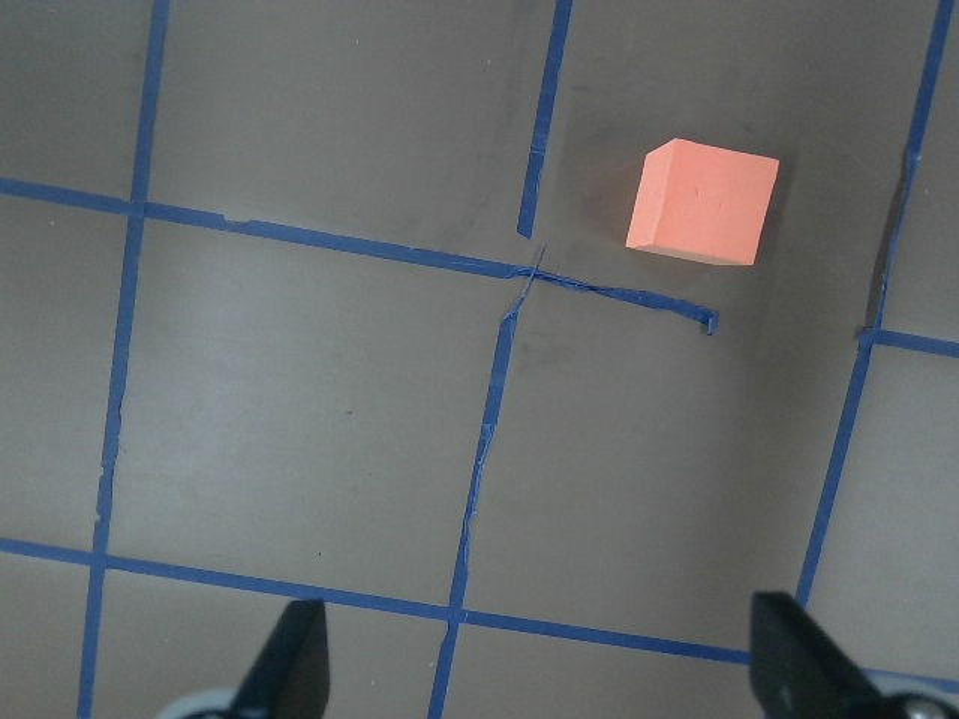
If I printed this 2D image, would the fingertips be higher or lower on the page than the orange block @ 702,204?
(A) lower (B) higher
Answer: A
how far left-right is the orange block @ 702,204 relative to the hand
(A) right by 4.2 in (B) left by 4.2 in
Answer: A
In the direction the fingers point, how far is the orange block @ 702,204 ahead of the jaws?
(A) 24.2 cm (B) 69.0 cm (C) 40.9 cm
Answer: A
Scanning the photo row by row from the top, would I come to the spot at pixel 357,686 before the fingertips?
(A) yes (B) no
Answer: B
